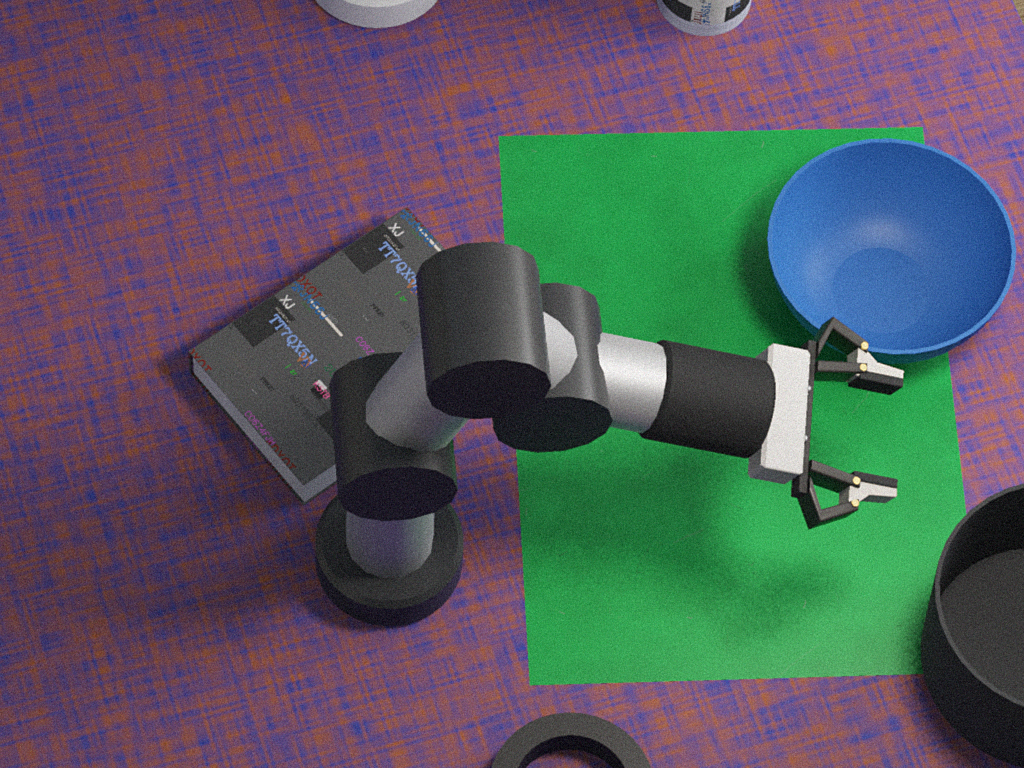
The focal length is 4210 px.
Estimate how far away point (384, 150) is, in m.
2.987
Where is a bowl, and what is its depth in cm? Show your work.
Pixel: (892, 247)
Edges: (776, 201), (1004, 295)
Size in pixels = √((1004 − 776)² + (295 − 201)²) = 247 px
Physical size ≈ 16.9 cm
Depth = focal length × physical size / size in pixels = 4210 × 16.9 / 247 = 288.1 cm
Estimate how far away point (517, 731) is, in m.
2.752
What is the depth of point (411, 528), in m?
2.733
